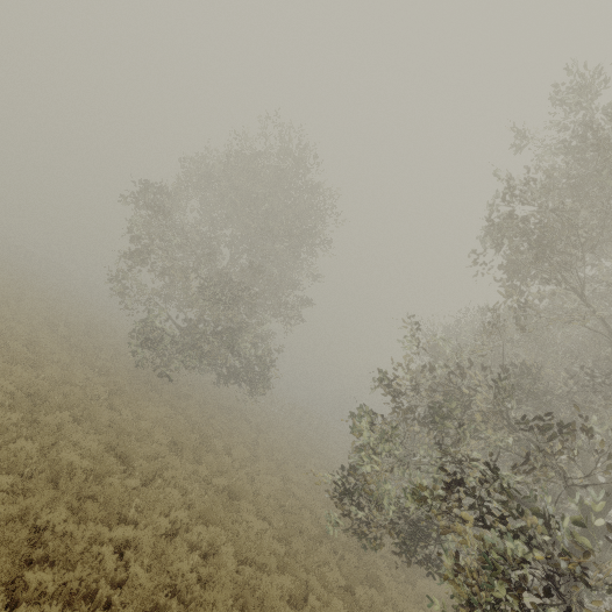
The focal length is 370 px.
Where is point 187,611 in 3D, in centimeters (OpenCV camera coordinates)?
(-214, 551, 651)

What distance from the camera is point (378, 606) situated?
375 inches

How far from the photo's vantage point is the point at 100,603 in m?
5.77

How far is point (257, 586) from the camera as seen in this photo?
7.69 meters

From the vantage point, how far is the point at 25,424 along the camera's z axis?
922cm

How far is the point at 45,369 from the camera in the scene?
13502mm

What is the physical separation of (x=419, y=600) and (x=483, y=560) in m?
9.21

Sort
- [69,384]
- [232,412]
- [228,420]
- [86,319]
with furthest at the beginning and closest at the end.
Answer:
[86,319] > [232,412] > [228,420] > [69,384]

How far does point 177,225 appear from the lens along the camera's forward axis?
82.6ft

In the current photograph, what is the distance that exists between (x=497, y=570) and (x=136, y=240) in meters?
20.4

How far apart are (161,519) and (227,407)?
55.6ft

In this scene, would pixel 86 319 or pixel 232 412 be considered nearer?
pixel 232 412

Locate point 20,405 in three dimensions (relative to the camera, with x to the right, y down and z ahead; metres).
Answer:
(-7.39, 2.58, 9.40)

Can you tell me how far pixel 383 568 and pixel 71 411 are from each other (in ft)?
37.8

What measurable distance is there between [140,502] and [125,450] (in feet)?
6.61

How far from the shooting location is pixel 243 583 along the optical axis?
26.3 ft

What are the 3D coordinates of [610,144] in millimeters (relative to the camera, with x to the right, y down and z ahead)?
(6906, -3647, 8723)

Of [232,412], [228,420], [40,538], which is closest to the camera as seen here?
[40,538]

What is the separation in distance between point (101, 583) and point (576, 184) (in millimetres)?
13892

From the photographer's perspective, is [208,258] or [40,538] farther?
[208,258]

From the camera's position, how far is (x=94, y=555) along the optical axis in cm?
606

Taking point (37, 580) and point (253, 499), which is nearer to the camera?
point (37, 580)
